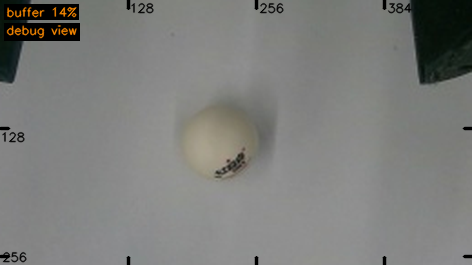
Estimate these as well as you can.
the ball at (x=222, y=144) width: 3.7 cm
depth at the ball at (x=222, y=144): 19.4 cm
